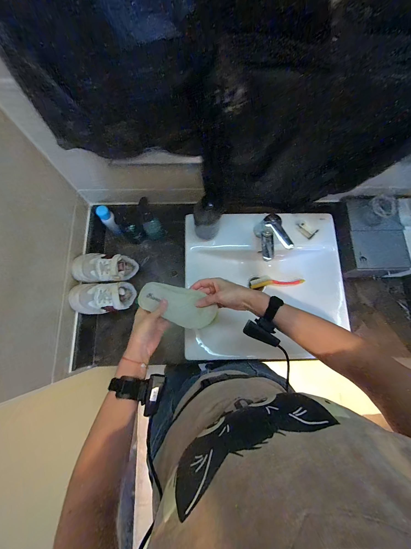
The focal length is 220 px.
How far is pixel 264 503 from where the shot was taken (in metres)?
0.18

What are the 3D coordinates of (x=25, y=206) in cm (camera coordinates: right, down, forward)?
(-39.6, -15.0, 48.2)

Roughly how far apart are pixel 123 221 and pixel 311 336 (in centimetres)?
60.7

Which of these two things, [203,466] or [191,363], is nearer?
[203,466]

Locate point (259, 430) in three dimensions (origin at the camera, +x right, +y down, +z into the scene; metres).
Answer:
(0.055, 0.159, 0.223)

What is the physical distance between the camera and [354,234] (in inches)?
26.73

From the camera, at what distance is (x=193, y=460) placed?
0.707 feet

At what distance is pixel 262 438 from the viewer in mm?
217

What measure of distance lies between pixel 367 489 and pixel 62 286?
0.66 metres

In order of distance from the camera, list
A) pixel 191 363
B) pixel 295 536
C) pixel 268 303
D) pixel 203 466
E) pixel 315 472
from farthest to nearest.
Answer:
1. pixel 191 363
2. pixel 268 303
3. pixel 203 466
4. pixel 315 472
5. pixel 295 536

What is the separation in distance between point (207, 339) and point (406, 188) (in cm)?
71.1

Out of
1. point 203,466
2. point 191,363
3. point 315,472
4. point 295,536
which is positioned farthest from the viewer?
point 191,363

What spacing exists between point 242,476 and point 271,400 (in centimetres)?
8.0

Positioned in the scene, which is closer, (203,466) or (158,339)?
(203,466)

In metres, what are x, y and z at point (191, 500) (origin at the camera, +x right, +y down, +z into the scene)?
(-0.012, 0.193, 0.187)

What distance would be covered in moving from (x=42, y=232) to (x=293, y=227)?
0.68 meters

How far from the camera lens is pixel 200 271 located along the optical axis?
65.2 centimetres

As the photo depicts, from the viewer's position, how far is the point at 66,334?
1.905 feet

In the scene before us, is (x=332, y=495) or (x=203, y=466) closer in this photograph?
(x=332, y=495)

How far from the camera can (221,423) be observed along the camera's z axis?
24.5 centimetres

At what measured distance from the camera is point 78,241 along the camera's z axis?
25.64 inches

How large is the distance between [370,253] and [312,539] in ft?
2.30

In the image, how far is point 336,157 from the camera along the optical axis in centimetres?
54.9
